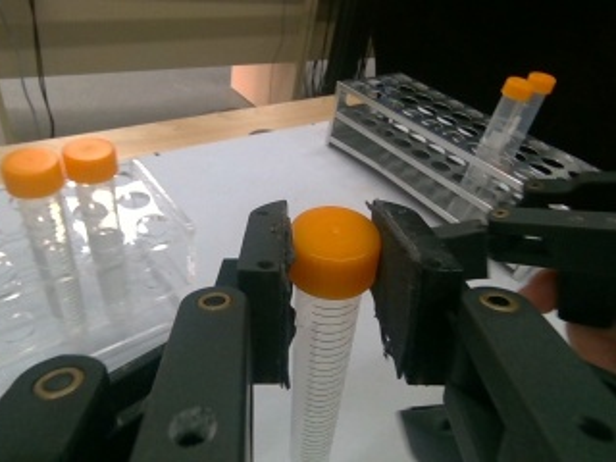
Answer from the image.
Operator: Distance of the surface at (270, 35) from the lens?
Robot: 161.9 cm
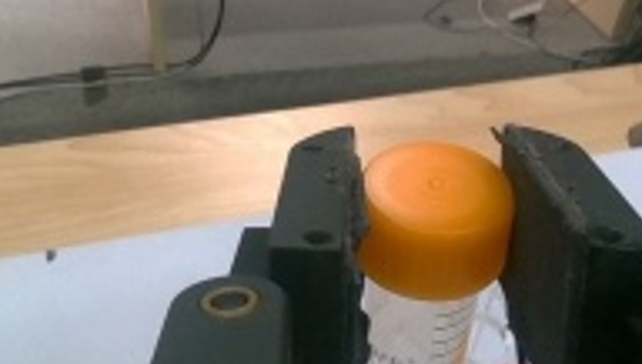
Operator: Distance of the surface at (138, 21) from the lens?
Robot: 176.2 cm
